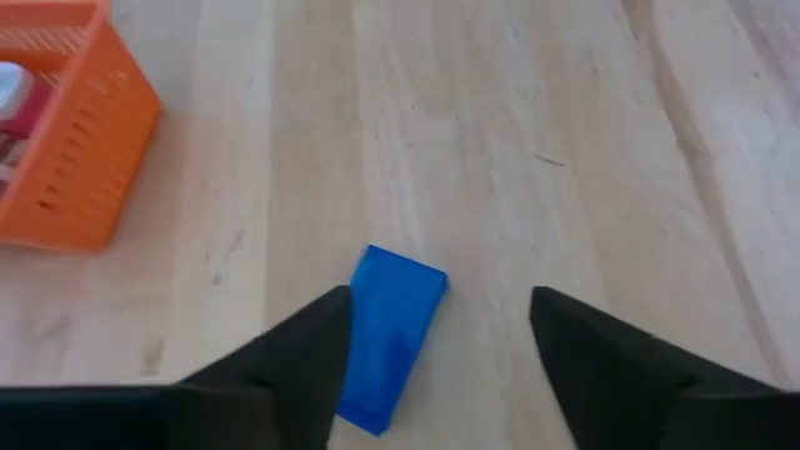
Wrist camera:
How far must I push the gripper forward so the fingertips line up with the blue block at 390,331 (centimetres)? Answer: For the fingertips to be even with the blue block at 390,331, the arm must advance 2.7 cm.
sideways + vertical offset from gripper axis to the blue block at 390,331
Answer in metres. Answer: To line the gripper up with the blue block at 390,331 in its own frame, it should move 0.015 m to the left and 0.028 m down.
